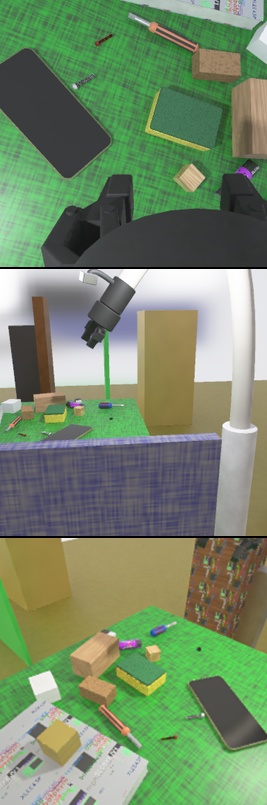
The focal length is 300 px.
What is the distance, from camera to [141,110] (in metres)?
0.405

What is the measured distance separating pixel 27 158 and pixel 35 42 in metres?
0.147

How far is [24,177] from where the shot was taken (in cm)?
36.5

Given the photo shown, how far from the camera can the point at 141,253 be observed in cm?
6.7

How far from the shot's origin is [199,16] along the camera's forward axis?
1.452 ft

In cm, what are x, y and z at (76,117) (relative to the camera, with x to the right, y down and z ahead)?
(-6.9, -2.0, 37.9)

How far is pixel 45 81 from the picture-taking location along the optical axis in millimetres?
379

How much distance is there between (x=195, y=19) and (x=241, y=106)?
149mm

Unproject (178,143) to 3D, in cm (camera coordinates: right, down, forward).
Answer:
(6.1, 1.3, 40.7)

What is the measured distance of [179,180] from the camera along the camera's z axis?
1.244ft

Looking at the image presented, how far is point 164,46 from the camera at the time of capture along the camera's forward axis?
42.7cm

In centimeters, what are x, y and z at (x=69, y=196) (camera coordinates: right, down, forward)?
(-7.6, 7.6, 37.0)

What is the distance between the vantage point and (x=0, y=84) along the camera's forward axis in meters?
0.369

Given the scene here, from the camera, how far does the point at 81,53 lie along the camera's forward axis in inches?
15.84
